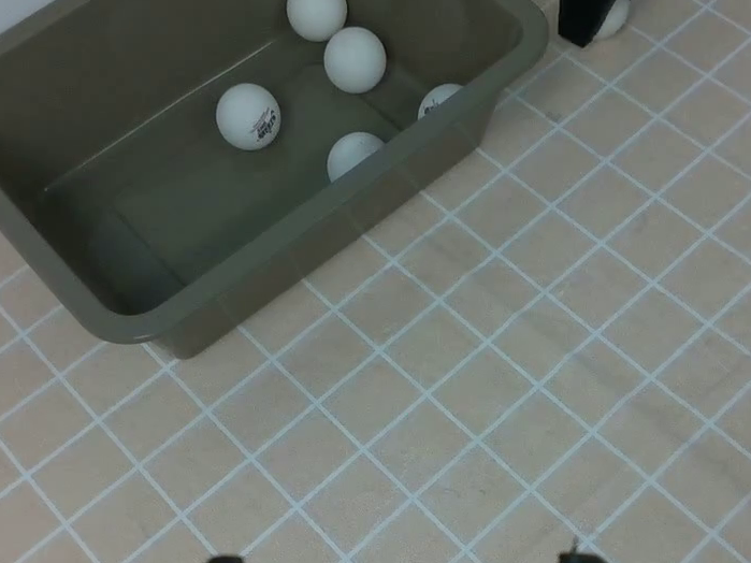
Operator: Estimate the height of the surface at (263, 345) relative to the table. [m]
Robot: 0.000m.
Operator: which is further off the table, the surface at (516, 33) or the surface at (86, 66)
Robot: The surface at (516, 33).
